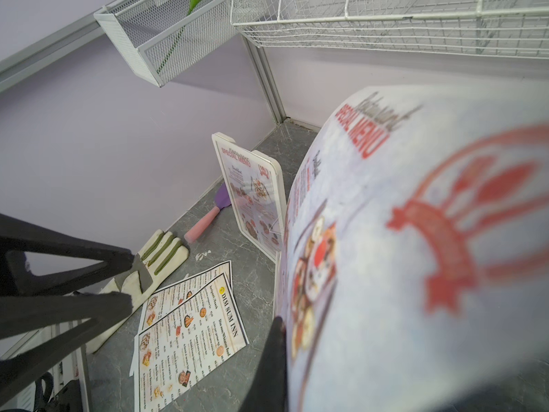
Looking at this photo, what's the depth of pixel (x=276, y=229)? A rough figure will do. About 36 cm.
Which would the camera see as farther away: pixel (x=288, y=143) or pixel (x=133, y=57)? Pixel (x=288, y=143).
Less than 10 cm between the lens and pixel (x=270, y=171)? Nope.
